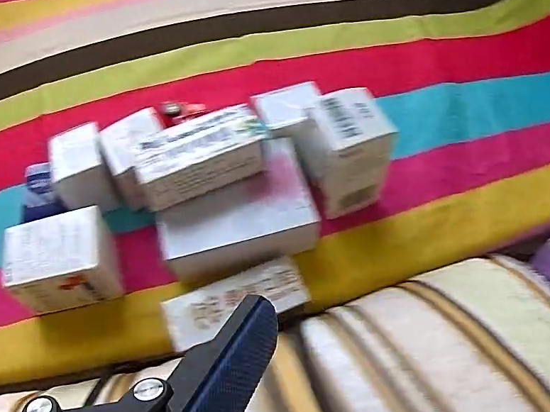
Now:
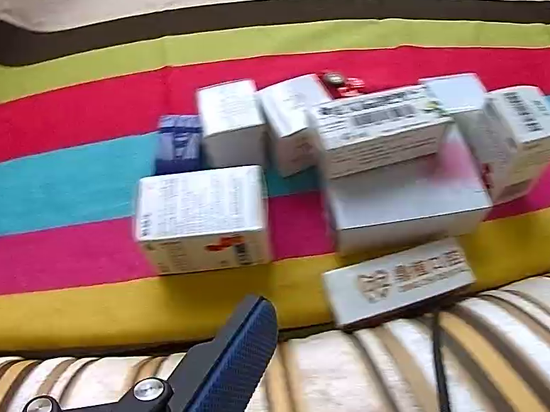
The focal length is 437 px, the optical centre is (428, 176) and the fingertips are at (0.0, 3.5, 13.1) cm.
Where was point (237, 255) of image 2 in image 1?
[89, 292]
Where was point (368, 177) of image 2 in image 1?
[196, 204]
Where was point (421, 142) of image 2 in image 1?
[240, 163]
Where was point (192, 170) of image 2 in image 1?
[48, 215]
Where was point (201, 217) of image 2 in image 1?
[50, 260]
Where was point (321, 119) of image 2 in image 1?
[139, 154]
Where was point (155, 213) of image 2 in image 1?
[15, 260]
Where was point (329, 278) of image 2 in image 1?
[167, 307]
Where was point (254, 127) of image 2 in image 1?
[94, 169]
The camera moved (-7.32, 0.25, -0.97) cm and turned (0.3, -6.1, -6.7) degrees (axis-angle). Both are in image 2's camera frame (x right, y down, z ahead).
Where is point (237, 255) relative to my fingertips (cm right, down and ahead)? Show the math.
Same point in image 1: (89, 292)
Lens distortion: too large to triangulate
Estimated depth ≈ 20.9 cm
Right of the camera ≈ -10.0 cm
Down from the camera ≈ 4.1 cm
From the fingertips = (right, down, depth) - fingertips = (-10.0, 4.1, 20.9) - (0.0, 3.5, 13.1) = (-10.0, 0.6, 7.8) cm
Between the fingers? no
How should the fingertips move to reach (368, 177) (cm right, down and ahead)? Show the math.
Same point in image 1: (196, 204)
Lens distortion: too large to triangulate
Estimated depth ≈ 23.6 cm
Right of the camera = (x - centre x) × depth / focal length = (368 - 428) × 23.6 / 437 = -3.2 cm
Down from the camera = (y - centre y) × depth / focal length = (177 - 176) × 23.6 / 437 = 0.1 cm
From the fingertips = (right, down, depth) - fingertips = (-3.2, 0.1, 23.6) - (0.0, 3.5, 13.1) = (-3.2, -3.4, 10.5) cm
Between the fingers? no
